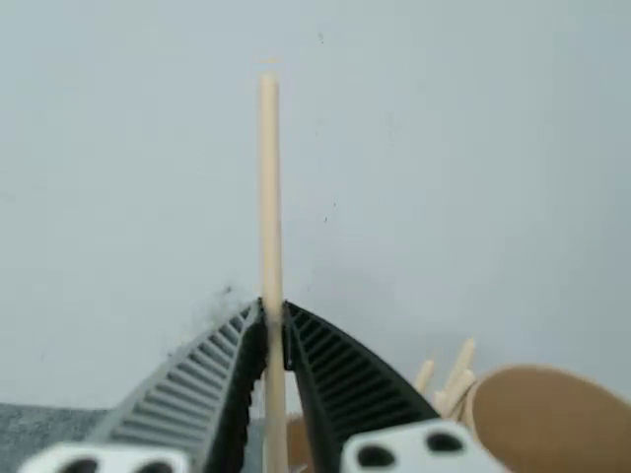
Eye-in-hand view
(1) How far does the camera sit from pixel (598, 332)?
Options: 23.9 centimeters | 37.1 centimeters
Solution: 37.1 centimeters
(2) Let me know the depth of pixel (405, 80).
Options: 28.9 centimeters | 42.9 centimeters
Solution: 28.9 centimeters
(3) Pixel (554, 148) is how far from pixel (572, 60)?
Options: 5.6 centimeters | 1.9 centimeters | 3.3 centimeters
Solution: 5.6 centimeters
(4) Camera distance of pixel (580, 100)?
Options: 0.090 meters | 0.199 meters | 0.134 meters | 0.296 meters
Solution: 0.296 meters
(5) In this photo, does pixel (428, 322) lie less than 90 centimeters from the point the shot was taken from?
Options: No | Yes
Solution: Yes
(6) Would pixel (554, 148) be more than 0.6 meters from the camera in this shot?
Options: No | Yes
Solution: No
